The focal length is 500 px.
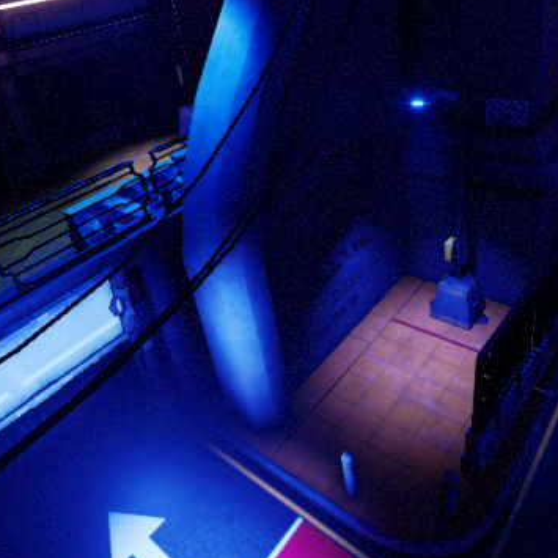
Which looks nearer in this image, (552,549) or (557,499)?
(552,549)

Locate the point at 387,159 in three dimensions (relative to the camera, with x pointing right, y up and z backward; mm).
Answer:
(2669, 2983, -12093)

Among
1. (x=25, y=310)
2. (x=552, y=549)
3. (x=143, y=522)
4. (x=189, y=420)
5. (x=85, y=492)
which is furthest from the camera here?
(x=189, y=420)

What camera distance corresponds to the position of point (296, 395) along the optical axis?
38.5 ft

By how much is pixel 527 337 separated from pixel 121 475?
8727 millimetres

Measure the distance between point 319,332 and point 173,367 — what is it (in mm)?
3382

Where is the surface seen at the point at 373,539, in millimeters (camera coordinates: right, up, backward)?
(1595, -4333, -8994)

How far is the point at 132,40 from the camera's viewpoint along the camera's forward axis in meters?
14.3

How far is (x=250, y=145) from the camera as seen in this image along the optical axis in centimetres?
798

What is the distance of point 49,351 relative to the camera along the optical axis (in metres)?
8.39

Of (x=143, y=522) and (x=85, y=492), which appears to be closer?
(x=143, y=522)

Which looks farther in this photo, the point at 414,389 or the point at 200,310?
the point at 414,389

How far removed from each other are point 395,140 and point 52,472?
10.4 metres

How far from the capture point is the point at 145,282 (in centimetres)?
973

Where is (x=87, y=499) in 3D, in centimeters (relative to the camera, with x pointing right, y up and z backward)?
(-386, -435, -1071)

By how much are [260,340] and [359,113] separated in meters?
5.26

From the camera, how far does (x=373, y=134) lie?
11.3m

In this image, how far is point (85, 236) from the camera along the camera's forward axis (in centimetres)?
866

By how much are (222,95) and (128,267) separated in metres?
3.58

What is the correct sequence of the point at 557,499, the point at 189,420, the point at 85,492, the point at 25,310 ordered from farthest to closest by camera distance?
the point at 189,420 → the point at 85,492 → the point at 557,499 → the point at 25,310

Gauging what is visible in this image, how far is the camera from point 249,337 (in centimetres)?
958

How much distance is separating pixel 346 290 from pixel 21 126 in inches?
366

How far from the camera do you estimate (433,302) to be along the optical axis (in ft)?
44.2
